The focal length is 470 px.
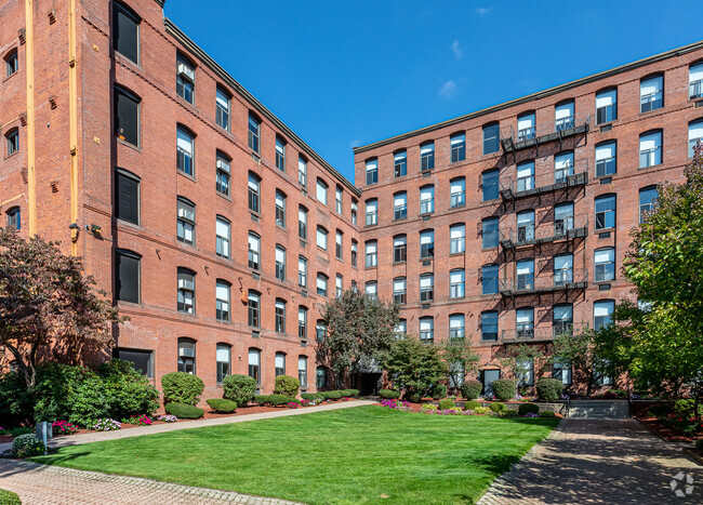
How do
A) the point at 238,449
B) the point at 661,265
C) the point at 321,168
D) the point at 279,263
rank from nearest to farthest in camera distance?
the point at 661,265, the point at 238,449, the point at 279,263, the point at 321,168

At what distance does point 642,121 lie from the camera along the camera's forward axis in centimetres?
3206

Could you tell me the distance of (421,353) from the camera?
32094 mm

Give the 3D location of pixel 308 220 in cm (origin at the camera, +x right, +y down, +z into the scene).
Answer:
(-323, -245, 3531)

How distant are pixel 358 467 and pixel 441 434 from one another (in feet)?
24.6

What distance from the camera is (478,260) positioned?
36812mm

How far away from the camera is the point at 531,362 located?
33125 mm

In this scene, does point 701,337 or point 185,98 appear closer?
point 701,337

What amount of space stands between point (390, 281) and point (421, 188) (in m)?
8.47

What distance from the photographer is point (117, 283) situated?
19.6 m

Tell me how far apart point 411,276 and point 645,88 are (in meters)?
21.6

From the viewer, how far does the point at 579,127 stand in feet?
110

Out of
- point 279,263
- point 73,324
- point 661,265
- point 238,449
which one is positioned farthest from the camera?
point 279,263

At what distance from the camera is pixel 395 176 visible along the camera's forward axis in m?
41.9

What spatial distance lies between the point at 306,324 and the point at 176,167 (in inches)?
590

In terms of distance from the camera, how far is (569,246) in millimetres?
33656

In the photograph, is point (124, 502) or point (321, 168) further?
point (321, 168)

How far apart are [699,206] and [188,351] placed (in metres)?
21.0

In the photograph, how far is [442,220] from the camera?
127 ft

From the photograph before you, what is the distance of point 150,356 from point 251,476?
13372 millimetres

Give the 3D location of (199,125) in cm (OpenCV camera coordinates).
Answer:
(-825, -687, 2539)

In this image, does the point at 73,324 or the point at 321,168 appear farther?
the point at 321,168

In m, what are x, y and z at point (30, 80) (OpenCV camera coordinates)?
(-14.53, -7.79, 21.19)
